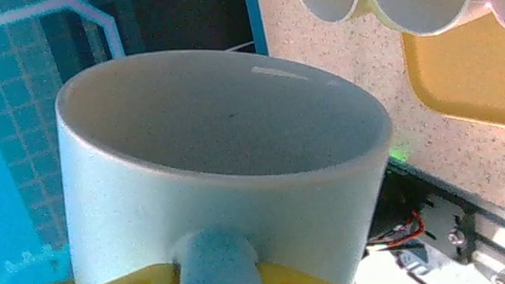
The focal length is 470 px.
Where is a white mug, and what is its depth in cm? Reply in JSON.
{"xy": [260, 148], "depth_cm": 15.5}
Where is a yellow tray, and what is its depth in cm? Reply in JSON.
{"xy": [475, 73], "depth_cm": 37.0}
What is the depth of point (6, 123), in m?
0.650
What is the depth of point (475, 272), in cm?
45.1
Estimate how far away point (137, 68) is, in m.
0.148
